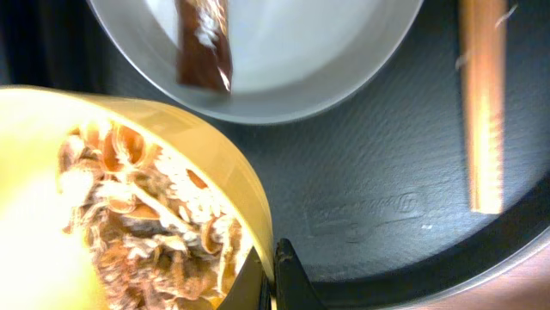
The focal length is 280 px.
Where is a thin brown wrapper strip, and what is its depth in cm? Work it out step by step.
Location: (203, 64)
Edges: (179, 47), (228, 46)
Span in pixels = √((228 − 179)² + (47 − 46)²) = 49 px
Physical span ≈ 2.7 cm
Depth = focal length × physical span ÷ span in pixels = 280 × 2.7 ÷ 49 = 15.4 cm
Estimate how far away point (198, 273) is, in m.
0.128
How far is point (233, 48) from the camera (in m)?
0.173
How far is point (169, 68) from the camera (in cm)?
16.7
